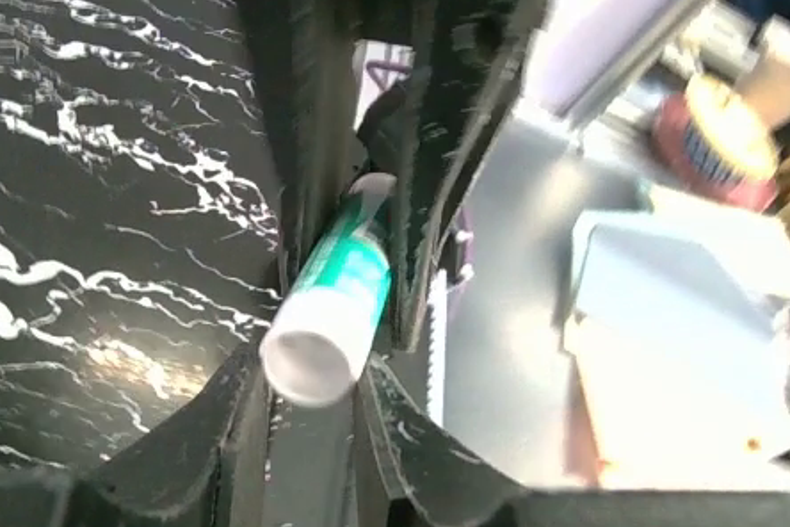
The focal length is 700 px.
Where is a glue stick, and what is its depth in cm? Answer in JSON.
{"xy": [317, 340], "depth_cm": 12.3}
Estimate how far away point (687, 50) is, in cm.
113.2
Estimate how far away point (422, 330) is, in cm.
57.4
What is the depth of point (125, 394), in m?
0.444
